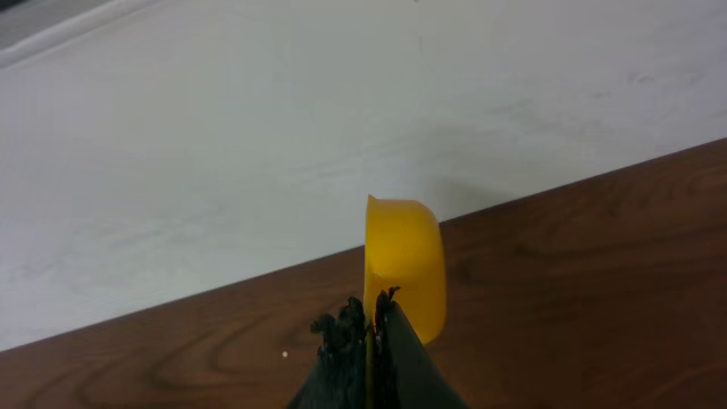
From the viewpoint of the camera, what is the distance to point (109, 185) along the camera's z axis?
0.390 m

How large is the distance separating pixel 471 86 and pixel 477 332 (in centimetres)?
25.9

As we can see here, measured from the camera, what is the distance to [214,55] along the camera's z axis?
0.314 m

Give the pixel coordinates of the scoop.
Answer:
[403,267]

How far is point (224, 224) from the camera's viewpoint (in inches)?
17.85

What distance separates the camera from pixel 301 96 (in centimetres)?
35.2

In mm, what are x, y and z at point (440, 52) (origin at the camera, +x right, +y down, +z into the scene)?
(75, -139, 342)

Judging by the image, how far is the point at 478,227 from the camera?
0.487m

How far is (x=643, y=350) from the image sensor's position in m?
0.344

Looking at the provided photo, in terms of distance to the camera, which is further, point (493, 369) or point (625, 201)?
point (625, 201)

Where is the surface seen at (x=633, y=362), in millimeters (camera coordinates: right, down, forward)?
(255, 149, 340)

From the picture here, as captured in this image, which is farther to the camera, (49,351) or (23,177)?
(49,351)

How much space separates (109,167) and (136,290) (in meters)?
0.224

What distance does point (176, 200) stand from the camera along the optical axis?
41.7 cm

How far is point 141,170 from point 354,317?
0.380 meters

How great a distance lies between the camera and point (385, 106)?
0.374 metres

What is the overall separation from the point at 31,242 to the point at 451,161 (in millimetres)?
504

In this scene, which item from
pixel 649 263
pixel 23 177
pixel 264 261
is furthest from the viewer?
pixel 264 261
